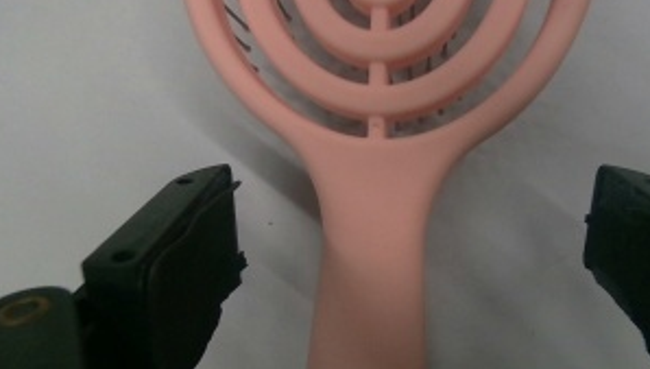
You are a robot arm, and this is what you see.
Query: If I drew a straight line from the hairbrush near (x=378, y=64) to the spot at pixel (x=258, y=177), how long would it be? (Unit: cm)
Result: 5.2 cm.
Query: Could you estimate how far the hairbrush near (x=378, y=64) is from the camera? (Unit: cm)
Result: 8.0 cm.
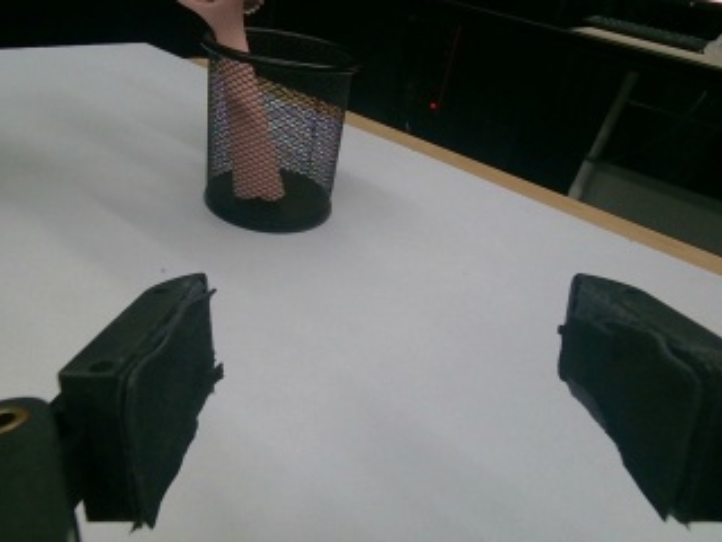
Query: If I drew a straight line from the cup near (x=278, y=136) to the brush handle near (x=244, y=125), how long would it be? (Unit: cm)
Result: 1.9 cm.
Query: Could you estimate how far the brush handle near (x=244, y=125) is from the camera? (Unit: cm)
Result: 26.3 cm.
